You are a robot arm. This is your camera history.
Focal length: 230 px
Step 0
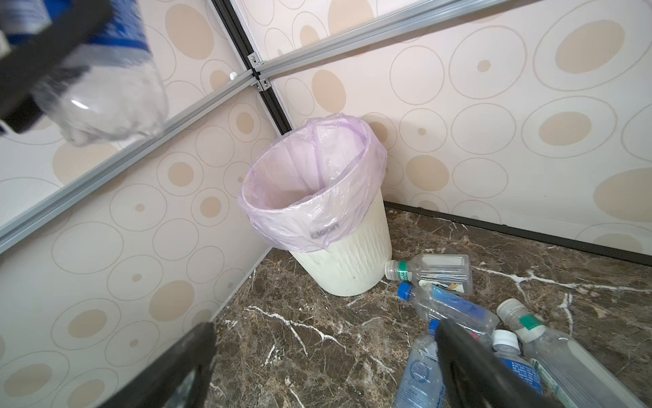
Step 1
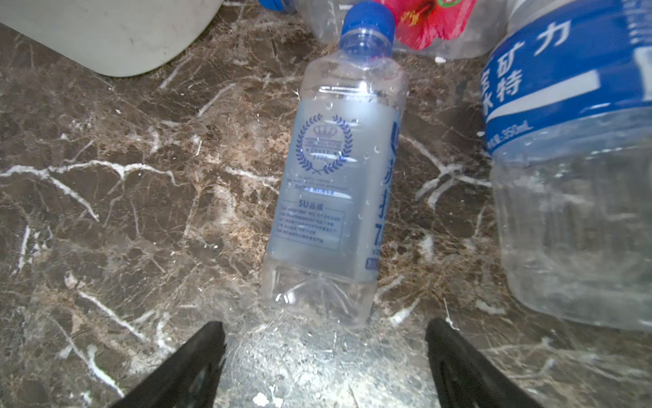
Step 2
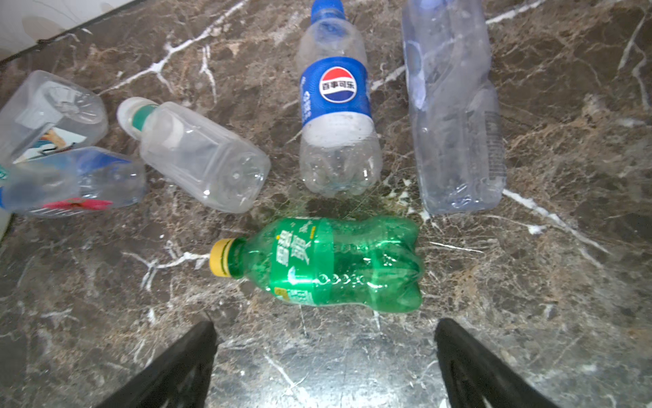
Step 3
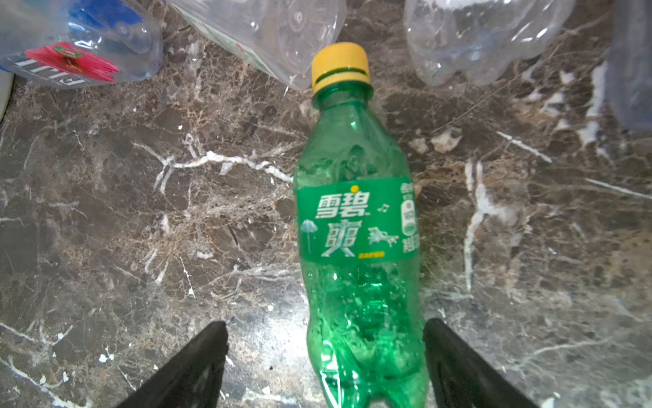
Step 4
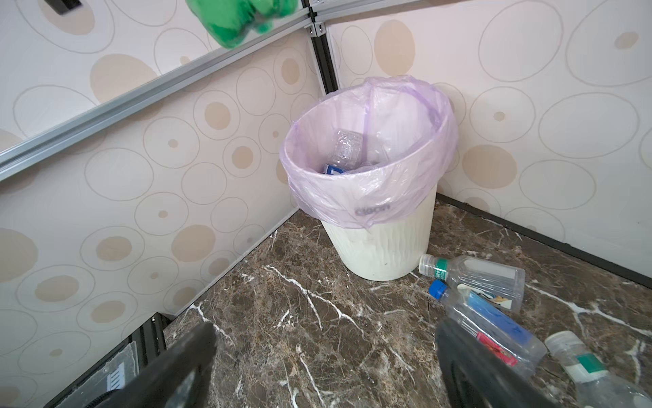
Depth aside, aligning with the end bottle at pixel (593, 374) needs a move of 344 millimeters to the right and 229 millimeters down.
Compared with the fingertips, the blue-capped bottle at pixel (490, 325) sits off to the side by 255 millimeters to the right.
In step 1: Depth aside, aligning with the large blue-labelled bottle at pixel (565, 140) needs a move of 98 millimeters to the right and 67 millimeters up.
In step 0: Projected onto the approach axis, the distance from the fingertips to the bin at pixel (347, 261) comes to 278 millimeters.
